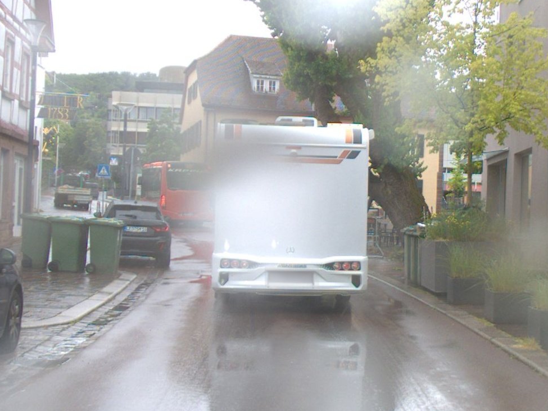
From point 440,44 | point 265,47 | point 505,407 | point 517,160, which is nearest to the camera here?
point 505,407

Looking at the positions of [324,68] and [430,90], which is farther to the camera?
[324,68]

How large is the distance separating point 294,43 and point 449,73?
30.1ft

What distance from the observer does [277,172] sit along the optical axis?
12.8m

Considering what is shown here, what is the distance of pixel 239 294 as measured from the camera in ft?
41.6

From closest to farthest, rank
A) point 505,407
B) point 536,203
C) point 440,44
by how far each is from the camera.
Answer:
1. point 505,407
2. point 440,44
3. point 536,203

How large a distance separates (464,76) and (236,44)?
2056 inches

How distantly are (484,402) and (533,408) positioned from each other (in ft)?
1.26

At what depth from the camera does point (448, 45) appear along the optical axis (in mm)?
15311

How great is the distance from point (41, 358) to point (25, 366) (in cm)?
45

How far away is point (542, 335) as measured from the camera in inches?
379

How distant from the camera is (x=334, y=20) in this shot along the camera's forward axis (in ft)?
78.3

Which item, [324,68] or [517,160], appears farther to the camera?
[517,160]

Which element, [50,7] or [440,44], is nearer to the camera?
[440,44]

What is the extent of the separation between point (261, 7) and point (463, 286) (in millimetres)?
14234

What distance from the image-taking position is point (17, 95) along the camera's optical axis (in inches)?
982

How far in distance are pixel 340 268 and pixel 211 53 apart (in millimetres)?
53696

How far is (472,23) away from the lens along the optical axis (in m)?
15.8

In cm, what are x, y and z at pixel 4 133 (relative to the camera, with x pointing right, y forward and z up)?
(-685, 2379, 175)

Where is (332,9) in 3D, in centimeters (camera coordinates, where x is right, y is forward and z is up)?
(169, 2608, 538)

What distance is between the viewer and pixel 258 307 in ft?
41.5

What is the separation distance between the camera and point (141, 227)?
2148 cm

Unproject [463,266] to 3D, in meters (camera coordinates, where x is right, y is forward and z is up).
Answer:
(3.00, 14.21, -0.93)
